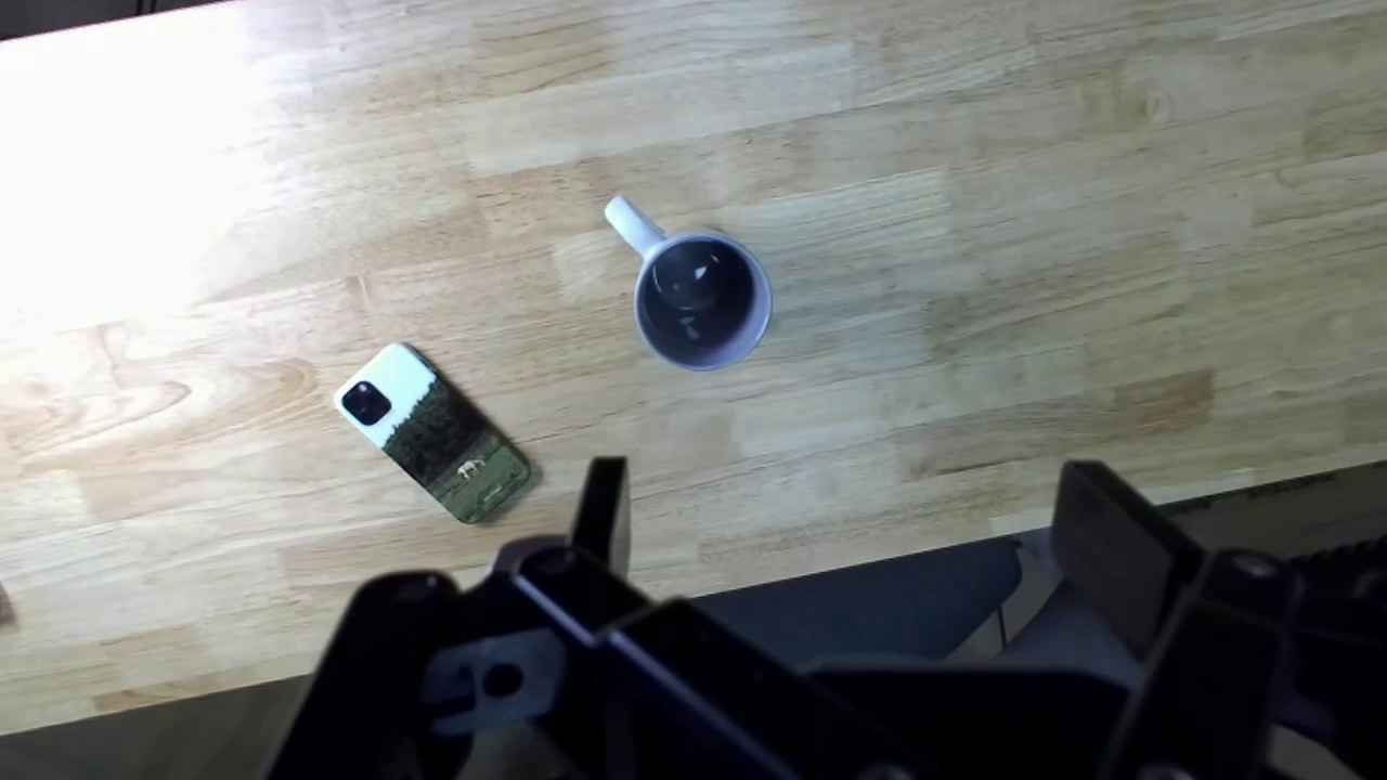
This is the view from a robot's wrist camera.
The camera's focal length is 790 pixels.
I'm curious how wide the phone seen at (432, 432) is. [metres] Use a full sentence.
For the phone seen at (432, 432), the width is 0.076m.
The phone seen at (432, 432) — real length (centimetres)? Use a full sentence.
Tip to tip, the phone seen at (432, 432) measures about 15.4cm.
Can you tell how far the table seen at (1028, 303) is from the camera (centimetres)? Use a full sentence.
Measured from the camera, the table seen at (1028, 303) is 63.5cm away.
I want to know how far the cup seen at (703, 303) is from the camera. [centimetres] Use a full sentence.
Measured from the camera, the cup seen at (703, 303) is 59.7cm away.
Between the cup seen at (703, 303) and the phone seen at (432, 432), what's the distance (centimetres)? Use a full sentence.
The direct distance between the cup seen at (703, 303) and the phone seen at (432, 432) works out to 23.3cm.
